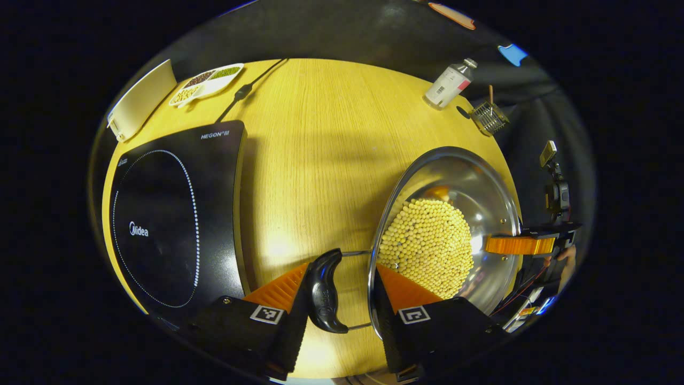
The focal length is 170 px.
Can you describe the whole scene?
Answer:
A fisheye view looks down on a wooden table with a black Midea cooktop on the left and a shiny metal bowl of pale yellow beans on the right. A bottle, a wire holder and a white divided tray sit toward the far side. Gripper fingers with orange parts and square markers reach in from the bottom, near a black handle.
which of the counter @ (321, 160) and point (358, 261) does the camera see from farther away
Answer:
The counter @ (321, 160)
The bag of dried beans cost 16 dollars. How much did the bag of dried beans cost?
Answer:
The bag of dried beans cost 16 dollars.
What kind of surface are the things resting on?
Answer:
A light wood-grained table
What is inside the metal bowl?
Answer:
Small round yellowish beans
